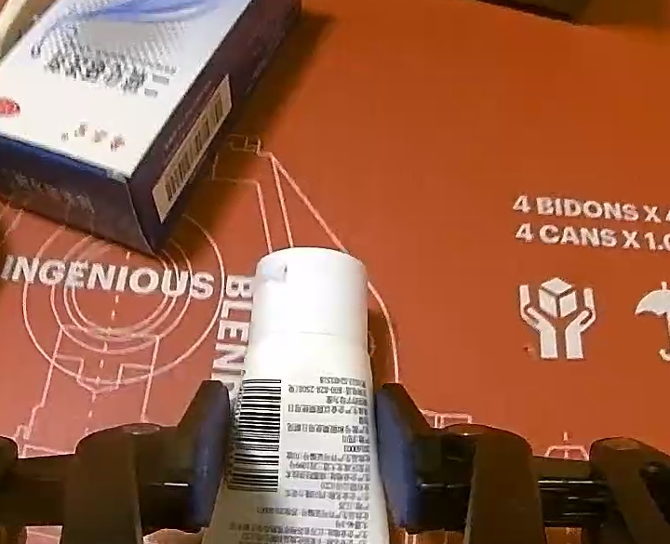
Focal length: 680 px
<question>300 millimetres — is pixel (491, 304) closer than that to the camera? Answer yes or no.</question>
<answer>Yes</answer>
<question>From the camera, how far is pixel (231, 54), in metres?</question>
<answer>0.203 metres</answer>
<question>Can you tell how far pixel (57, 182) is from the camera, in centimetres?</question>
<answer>18.2 centimetres</answer>
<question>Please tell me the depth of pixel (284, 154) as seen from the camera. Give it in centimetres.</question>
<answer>22.2 centimetres</answer>
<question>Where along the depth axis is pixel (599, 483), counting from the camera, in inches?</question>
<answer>3.3 inches</answer>
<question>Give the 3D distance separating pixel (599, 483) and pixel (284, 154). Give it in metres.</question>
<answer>0.161 metres</answer>
